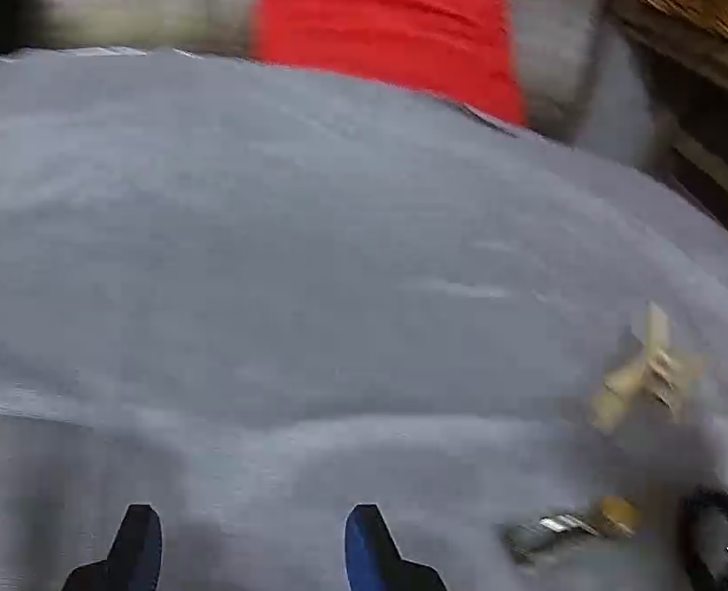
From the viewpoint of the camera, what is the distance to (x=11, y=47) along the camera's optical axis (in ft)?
2.433

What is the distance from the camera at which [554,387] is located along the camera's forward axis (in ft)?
1.002

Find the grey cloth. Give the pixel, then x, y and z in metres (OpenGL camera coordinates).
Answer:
[205,270], at (-0.103, 0.018, -0.347)

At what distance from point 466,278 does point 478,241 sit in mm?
59

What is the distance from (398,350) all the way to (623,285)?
0.236 metres

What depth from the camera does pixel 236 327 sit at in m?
0.305

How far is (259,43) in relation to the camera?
0.711 m

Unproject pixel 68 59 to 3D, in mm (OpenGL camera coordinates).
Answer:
(-306, 277, -499)

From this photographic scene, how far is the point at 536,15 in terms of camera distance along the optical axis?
866 mm

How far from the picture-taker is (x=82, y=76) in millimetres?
471

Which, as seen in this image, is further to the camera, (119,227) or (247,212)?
(247,212)

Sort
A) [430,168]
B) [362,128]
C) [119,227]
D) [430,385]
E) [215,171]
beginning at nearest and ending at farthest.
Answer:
[430,385], [119,227], [215,171], [430,168], [362,128]

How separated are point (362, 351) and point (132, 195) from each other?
251 millimetres

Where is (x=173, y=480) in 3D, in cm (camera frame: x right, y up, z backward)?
(-8.4, -8.2, -22.1)

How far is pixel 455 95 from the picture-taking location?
0.733 metres

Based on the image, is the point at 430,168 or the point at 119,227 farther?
the point at 430,168

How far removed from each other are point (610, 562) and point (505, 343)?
0.148 metres

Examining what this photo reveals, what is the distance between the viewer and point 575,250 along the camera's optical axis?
45.1 centimetres
